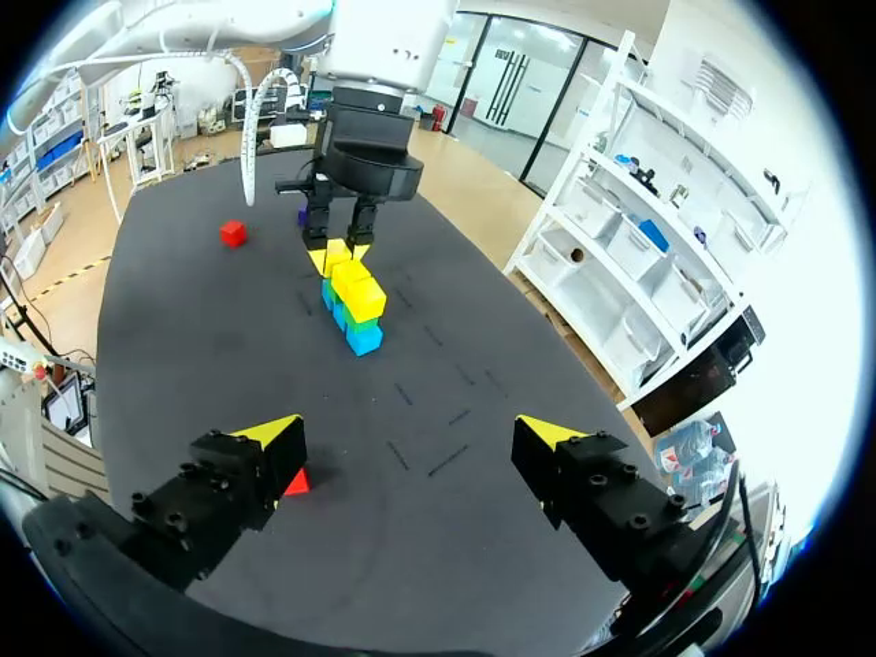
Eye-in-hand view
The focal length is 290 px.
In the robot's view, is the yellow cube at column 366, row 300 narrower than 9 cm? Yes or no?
yes
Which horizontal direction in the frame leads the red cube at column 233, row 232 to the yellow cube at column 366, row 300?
right
